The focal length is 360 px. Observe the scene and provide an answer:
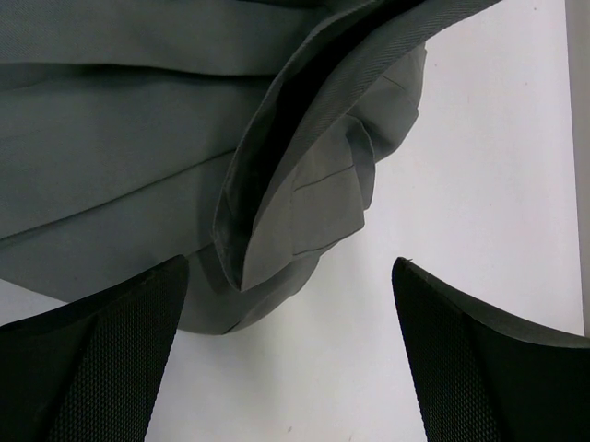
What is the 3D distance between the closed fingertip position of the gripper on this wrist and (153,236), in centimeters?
10.3

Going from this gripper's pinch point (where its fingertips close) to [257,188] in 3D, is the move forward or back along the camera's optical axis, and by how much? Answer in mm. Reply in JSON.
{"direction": "forward", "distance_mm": 78}

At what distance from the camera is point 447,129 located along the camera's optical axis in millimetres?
357

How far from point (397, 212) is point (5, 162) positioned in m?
0.28

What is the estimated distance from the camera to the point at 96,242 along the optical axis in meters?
0.20

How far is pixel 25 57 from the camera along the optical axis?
0.559 ft

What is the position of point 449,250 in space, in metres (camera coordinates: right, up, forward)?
(0.153, -0.034, 0.377)

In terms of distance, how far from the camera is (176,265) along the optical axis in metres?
0.14

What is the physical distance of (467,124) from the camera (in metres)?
0.37

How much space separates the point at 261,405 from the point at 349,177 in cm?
18.8

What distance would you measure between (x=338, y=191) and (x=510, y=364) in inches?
7.81

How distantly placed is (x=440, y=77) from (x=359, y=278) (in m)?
0.21

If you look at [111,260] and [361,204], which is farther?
[361,204]

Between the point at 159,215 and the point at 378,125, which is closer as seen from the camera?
the point at 159,215

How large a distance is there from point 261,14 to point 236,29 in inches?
0.78

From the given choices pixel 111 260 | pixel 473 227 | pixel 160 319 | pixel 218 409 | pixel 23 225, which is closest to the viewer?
pixel 160 319

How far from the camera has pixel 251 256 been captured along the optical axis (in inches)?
8.45

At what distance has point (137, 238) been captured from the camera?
20.7cm

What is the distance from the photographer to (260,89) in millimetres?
240

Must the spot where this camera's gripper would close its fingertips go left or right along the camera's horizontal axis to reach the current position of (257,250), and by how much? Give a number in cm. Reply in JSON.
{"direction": "left", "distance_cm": 2.1}

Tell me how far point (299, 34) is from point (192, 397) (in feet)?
0.84

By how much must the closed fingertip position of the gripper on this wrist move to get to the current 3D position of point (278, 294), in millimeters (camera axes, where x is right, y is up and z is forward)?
(-11, -35, 109)

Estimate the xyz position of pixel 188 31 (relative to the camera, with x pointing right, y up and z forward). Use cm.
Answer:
(-6.6, 10.8, 20.7)

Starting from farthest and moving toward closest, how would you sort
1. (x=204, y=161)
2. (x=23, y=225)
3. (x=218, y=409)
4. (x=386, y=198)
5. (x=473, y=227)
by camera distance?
1. (x=473, y=227)
2. (x=386, y=198)
3. (x=218, y=409)
4. (x=204, y=161)
5. (x=23, y=225)

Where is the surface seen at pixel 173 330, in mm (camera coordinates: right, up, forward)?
(-47, -41, 131)

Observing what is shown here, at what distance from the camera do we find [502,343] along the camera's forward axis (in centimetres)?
6.7

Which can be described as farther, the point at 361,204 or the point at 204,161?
the point at 361,204
